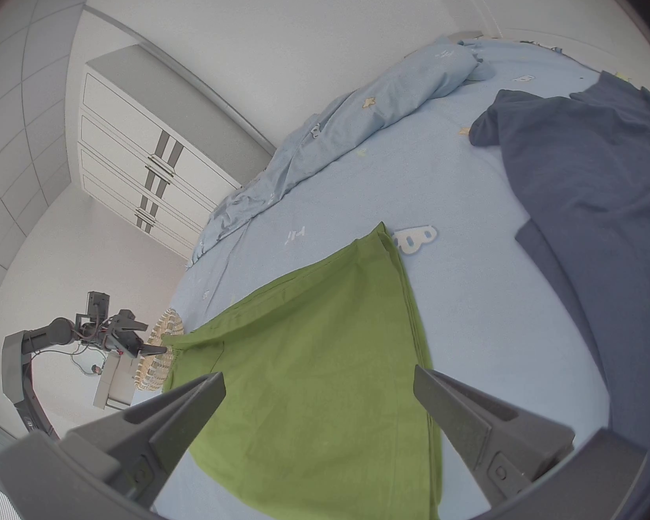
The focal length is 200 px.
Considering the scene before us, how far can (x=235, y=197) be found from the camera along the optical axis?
2.754ft

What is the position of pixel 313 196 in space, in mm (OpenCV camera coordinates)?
(-25, -138, 437)

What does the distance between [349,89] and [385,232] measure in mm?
1399

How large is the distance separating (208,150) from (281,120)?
1.936 feet

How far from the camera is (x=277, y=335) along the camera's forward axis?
23.3 cm

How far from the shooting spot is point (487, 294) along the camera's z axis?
0.429ft

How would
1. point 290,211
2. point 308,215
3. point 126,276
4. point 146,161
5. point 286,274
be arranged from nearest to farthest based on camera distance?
point 286,274, point 308,215, point 290,211, point 146,161, point 126,276

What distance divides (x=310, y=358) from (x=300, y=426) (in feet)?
0.208

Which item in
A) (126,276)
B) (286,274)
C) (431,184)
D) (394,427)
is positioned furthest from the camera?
(126,276)

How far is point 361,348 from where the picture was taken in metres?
0.166

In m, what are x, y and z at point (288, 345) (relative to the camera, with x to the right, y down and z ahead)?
(-0.039, 0.094, 0.212)

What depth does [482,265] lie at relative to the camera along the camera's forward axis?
0.144 m

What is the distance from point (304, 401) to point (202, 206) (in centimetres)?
173.5

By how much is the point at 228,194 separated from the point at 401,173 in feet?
4.573

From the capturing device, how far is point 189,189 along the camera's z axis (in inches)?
52.47

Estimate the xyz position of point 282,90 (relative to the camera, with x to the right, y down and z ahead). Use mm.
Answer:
(-276, -1176, 1164)

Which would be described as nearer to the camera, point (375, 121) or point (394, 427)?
point (394, 427)

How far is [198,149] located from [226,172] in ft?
0.768

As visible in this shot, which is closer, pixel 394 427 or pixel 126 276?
pixel 394 427

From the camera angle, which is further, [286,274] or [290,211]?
[290,211]

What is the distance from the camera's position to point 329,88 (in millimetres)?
1129

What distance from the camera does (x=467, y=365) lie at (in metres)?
0.113

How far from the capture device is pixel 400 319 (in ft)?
0.531
